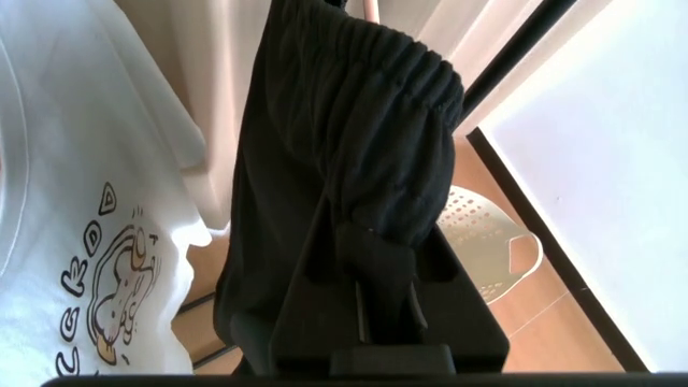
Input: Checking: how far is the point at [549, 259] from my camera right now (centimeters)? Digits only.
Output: 150.9
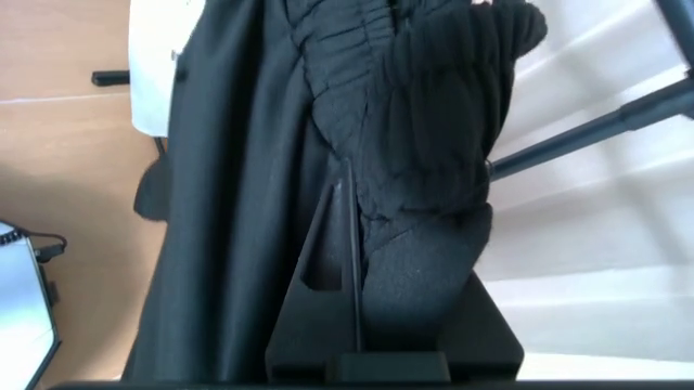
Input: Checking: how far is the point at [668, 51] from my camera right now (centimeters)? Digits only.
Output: 54.9
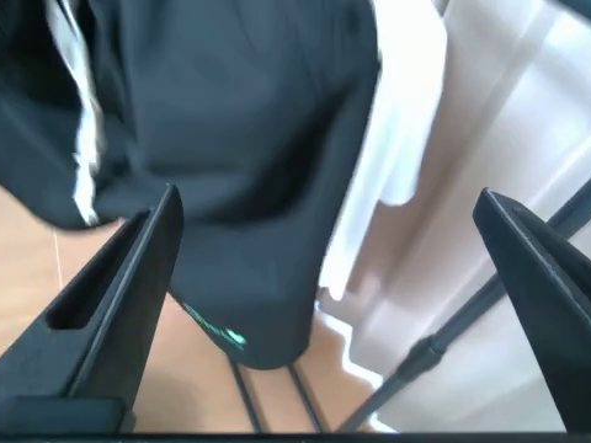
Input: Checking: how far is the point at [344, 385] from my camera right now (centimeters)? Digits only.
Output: 122.1
